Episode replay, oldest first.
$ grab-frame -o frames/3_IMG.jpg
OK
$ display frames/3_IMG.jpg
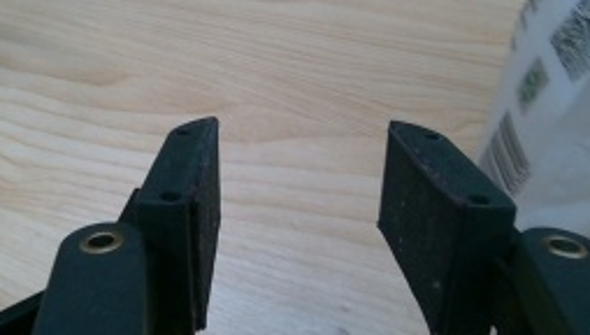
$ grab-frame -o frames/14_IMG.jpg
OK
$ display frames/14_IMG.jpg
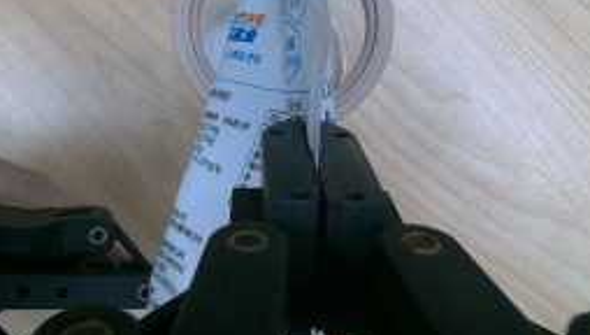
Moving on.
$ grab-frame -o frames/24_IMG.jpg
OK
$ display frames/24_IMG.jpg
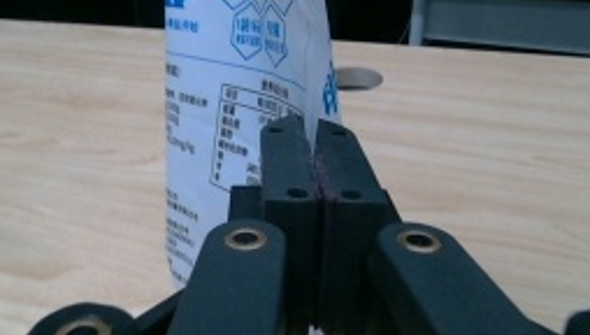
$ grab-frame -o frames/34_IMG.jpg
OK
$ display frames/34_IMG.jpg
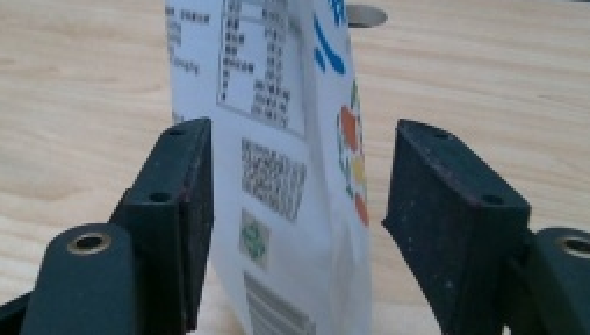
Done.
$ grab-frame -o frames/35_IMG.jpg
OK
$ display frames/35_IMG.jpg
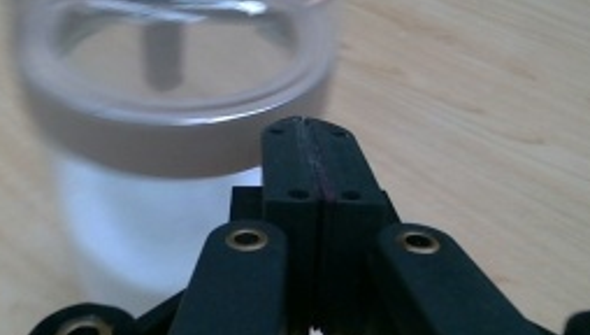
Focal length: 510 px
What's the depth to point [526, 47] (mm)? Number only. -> 331
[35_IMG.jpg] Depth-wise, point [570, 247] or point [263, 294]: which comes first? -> point [263, 294]
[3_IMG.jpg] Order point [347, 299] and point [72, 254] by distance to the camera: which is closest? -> point [72, 254]
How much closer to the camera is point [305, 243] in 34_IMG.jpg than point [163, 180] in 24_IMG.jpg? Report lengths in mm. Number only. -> 197
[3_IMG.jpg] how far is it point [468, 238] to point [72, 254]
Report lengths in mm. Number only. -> 56
